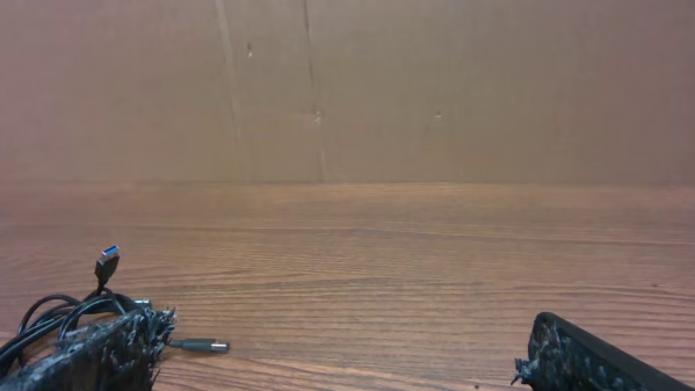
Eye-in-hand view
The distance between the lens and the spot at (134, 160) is 71.4 centimetres.
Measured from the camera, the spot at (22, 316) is 39.7 centimetres away.
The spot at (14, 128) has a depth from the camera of 73.6 centimetres.
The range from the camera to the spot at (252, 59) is 59.4 centimetres.
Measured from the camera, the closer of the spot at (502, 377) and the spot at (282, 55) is the spot at (502, 377).
